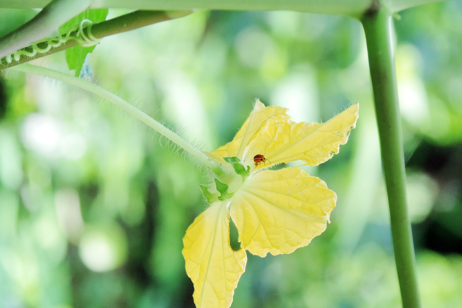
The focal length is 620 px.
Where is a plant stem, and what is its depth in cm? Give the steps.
Position in the image: (124, 108)
Edges: (24, 64), (222, 171)
Apparent size = sqrt((222 - 24)^2 + (171 - 64)^2) = 225 px
Real size ≈ 8.6 cm
Depth = focal length * real size / apparent size = 620 * 8.6 / 225 = 23.7 cm
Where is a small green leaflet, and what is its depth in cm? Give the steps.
Position in the image: (79, 51)
Edges: (70, 69), (90, 9)
Apparent size = sqrt((90 - 70)^2 + (69 - 9)^2) = 63 px
Real size ≈ 2.7 cm
Depth = focal length * real size / apparent size = 620 * 2.7 / 63 = 26.6 cm
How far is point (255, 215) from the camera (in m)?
0.269
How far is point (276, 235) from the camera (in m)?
0.263
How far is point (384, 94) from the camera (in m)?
0.220
